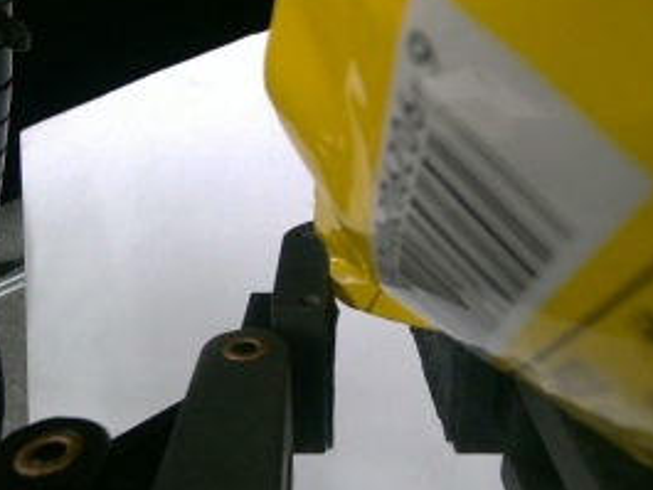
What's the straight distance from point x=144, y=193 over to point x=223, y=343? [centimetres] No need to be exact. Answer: Between point x=144, y=193 and point x=223, y=343, the distance is 26 cm.
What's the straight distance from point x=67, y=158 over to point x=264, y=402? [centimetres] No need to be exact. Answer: Between point x=67, y=158 and point x=264, y=402, the distance is 34 cm.
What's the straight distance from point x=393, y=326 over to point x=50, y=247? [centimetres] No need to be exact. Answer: Between point x=393, y=326 and point x=50, y=247, the distance is 21 cm.
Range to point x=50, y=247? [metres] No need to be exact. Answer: The range from the camera to point x=50, y=247 is 0.31 m.
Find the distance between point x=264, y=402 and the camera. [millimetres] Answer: From the lens, point x=264, y=402 is about 64 mm away.
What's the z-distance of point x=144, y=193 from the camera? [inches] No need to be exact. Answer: Along the camera's viewing axis, point x=144, y=193 is 13 in out.
